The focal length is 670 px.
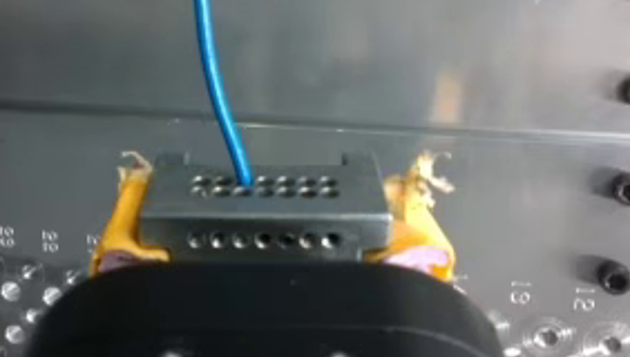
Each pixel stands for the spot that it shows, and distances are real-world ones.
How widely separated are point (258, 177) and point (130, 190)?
0.94 inches

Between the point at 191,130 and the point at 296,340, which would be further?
the point at 191,130

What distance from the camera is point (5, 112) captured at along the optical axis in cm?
25.4

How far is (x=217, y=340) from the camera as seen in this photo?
7.6 centimetres

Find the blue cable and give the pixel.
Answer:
(208, 36)

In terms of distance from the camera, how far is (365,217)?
0.11 metres

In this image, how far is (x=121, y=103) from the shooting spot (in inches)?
9.60

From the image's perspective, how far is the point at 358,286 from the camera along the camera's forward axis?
8.4 cm

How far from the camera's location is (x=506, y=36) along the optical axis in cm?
21.3

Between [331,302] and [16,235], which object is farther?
[16,235]

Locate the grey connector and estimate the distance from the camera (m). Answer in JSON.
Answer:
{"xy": [260, 199], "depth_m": 0.115}

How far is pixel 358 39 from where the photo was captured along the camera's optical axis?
22.1 cm

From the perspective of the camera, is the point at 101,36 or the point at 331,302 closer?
the point at 331,302

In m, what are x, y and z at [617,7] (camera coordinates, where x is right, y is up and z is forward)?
(0.089, 0.051, 0.205)

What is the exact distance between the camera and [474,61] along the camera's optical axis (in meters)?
0.22

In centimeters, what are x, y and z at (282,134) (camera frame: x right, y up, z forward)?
(-1.1, 1.5, 23.5)

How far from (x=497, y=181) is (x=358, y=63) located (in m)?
0.06

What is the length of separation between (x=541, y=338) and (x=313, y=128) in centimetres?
10.5
